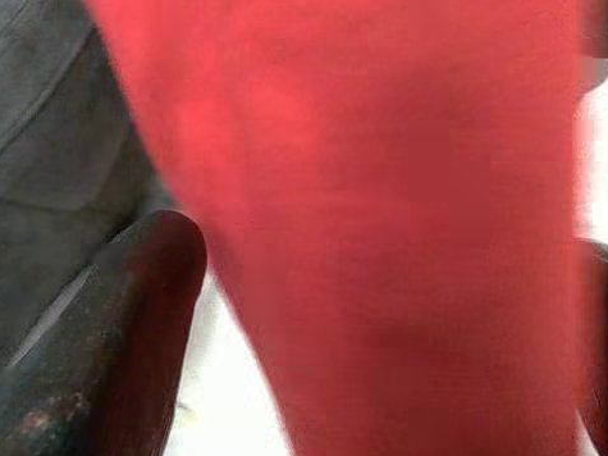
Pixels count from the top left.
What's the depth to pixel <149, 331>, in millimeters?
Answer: Roughly 69 millimeters
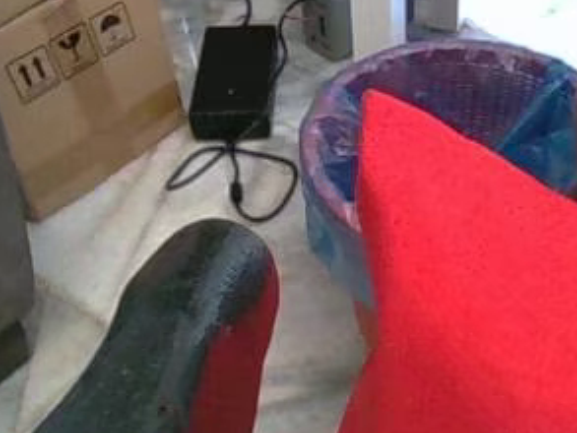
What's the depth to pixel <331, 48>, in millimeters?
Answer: Roughly 1130 millimeters
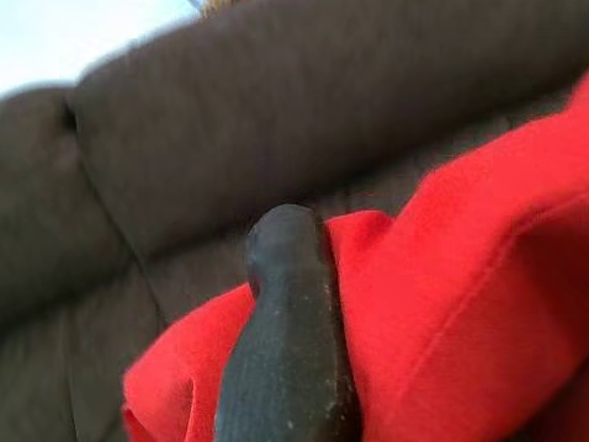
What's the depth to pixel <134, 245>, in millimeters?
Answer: Roughly 540 millimeters
